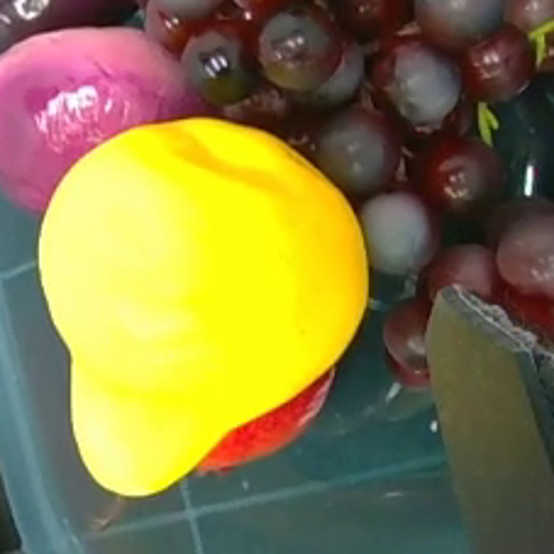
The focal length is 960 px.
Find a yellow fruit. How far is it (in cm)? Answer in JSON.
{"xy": [203, 267], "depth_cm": 19.0}
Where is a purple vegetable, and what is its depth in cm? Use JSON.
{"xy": [62, 91], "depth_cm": 26.0}
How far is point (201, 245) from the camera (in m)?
0.190
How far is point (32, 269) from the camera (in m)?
0.304
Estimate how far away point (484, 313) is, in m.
0.134
